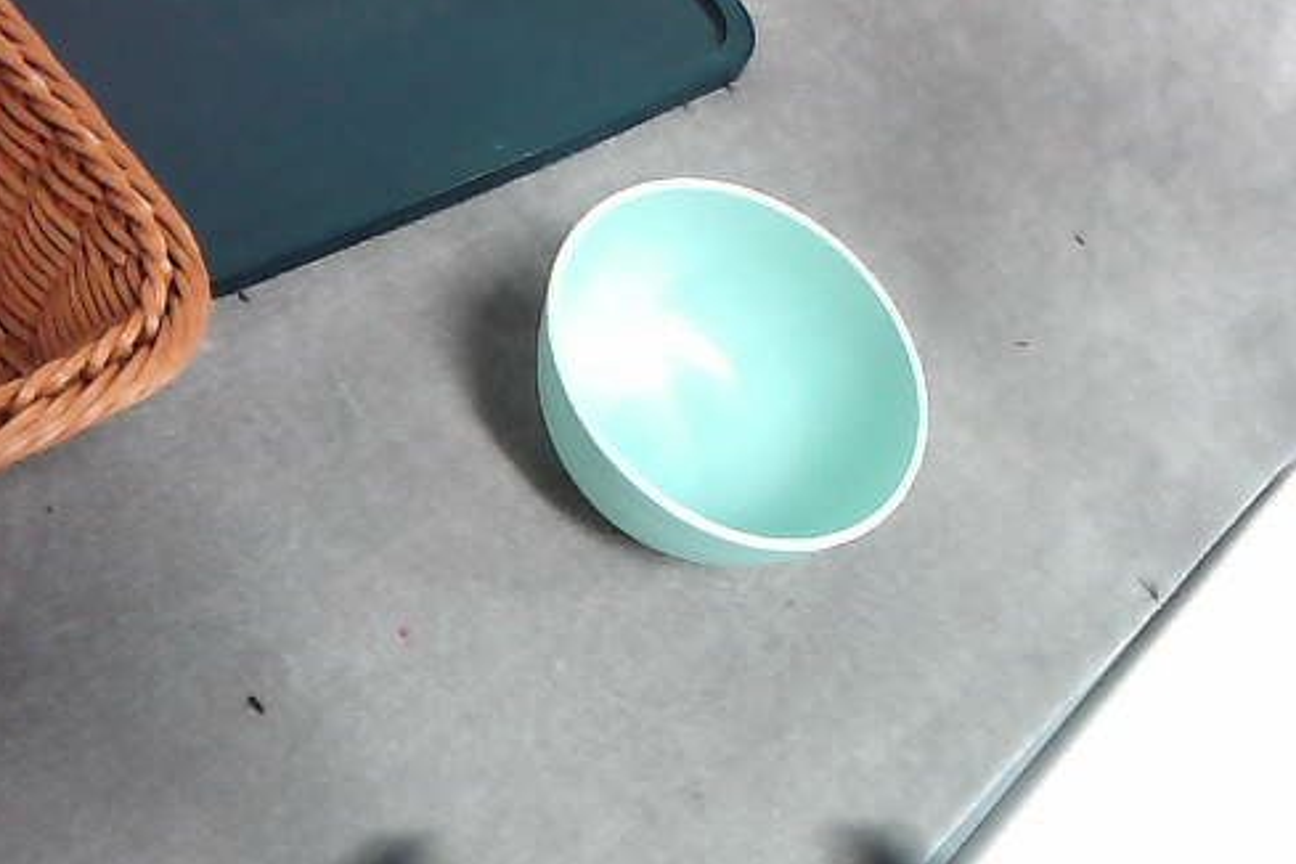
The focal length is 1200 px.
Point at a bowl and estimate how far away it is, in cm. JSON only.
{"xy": [730, 369], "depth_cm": 40.4}
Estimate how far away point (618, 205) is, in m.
0.342
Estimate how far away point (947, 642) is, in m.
0.402
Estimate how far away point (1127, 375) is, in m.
0.491
